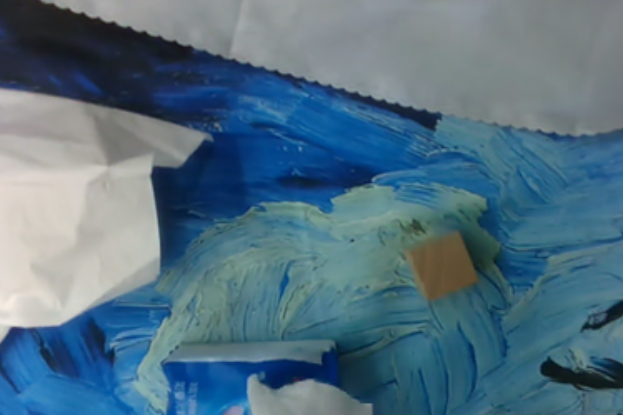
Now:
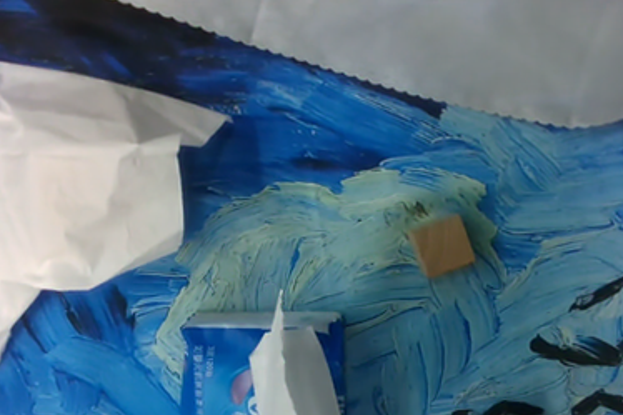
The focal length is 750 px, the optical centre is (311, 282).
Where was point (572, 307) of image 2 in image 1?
[584, 327]
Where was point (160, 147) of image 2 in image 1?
[132, 169]
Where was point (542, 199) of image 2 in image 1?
[547, 212]
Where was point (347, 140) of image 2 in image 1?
[336, 156]
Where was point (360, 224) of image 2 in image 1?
[353, 244]
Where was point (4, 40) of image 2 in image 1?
out of view
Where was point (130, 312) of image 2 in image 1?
[109, 347]
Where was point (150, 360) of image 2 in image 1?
[132, 398]
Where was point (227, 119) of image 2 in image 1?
[207, 137]
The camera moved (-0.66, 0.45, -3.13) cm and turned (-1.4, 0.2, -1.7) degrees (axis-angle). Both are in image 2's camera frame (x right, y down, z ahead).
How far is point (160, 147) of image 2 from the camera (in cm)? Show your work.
Match in image 1: (132, 169)
Lens distortion: small
Without the rotation = (132, 169) rotated by (1.4, -0.2, 1.7) degrees = (132, 145)
Shift in x = 132 - 160 = -28 px
Pixels from centre = 132 - 311 = -179 px
Depth = (focal length * move right - pixels from centre * move ahead) / shift = (750 * (-0.66) - (-179) * (-3.13)) / (-28) = (-495 - 560.27) / (-28) = -1055.27 / (-28) = 37.7 cm
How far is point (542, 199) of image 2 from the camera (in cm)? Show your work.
Match in image 1: (547, 212)
Lens distortion: small
Without the rotation = (547, 212) rotated by (1.4, -0.2, 1.7) degrees = (547, 201)
Shift in x = 547 - 542 = 5 px, too small to triangulate
Estimated depth ~ 45.4 cm
